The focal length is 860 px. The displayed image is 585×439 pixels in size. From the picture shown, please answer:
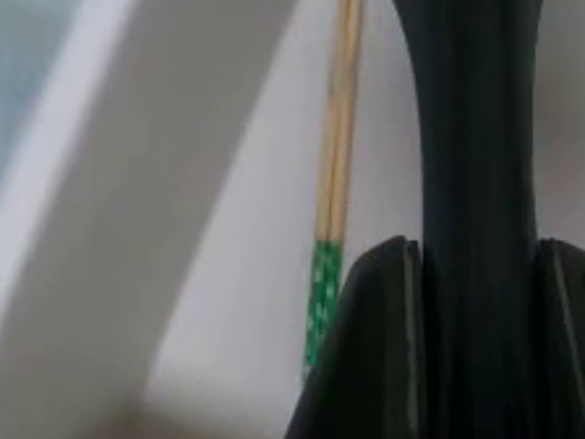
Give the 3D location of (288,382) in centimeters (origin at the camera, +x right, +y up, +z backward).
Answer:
(-0.1, -8.3, -43.4)

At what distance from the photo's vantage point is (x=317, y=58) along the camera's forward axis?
46.4cm

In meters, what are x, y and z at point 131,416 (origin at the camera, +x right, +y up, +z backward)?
(-0.079, -0.100, -0.440)

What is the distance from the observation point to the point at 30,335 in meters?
0.344

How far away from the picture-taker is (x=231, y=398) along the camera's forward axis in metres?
0.439

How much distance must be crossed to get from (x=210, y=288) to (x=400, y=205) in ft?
0.358

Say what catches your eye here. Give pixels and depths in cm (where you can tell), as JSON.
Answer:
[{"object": "chopsticks", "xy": [332, 163], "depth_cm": 44.8}, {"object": "black spoon", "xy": [474, 137]}]

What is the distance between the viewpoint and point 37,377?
354mm

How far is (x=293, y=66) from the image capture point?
1.532ft

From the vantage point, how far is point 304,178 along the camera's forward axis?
453 millimetres

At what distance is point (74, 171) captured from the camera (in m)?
0.340

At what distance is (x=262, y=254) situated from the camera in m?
0.452
